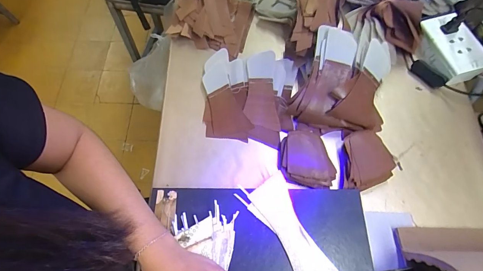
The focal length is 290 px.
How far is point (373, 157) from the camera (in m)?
0.43
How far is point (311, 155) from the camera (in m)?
0.44
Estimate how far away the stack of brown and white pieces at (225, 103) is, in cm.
51.3
